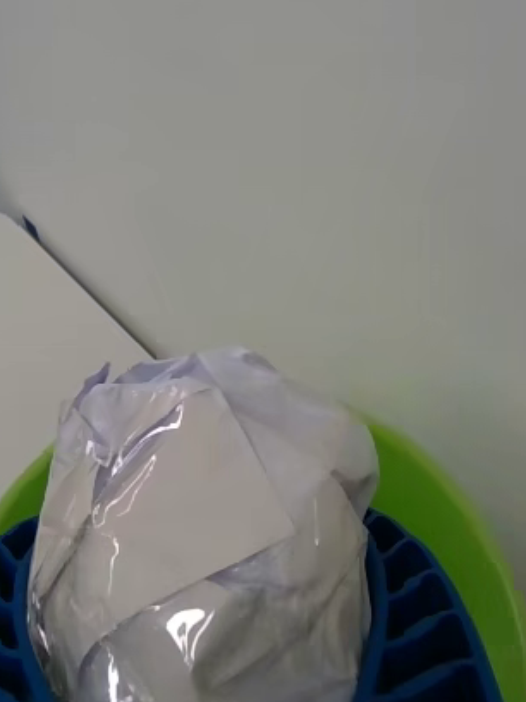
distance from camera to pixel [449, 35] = 0.216 m
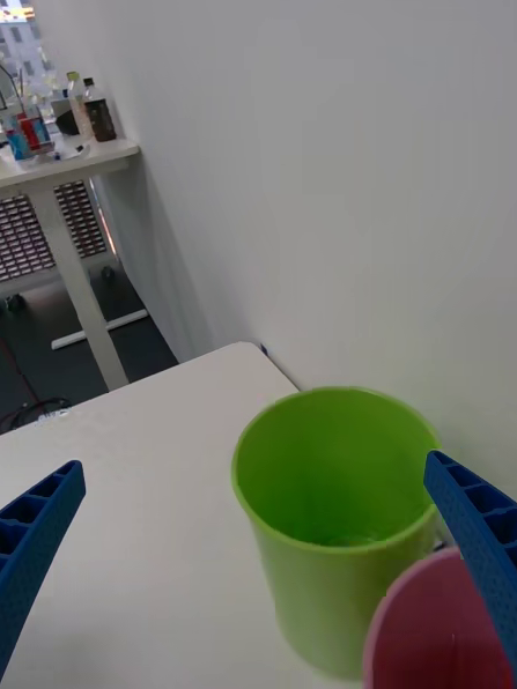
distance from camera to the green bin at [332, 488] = 0.475 m
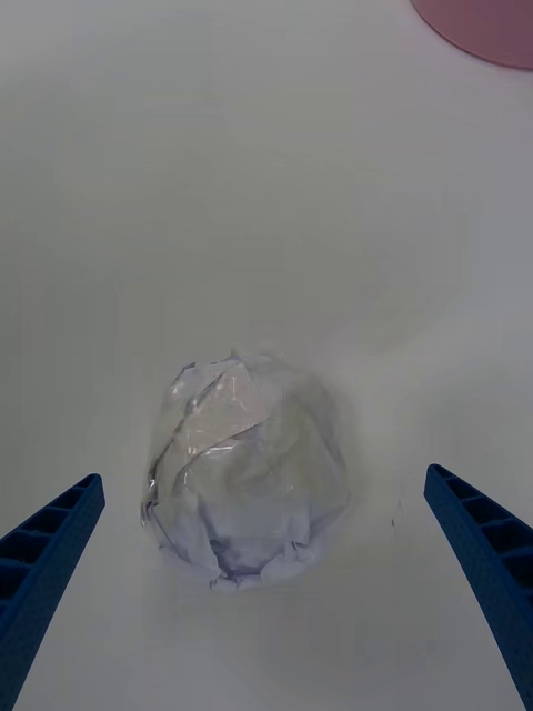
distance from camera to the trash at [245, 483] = 0.123 m
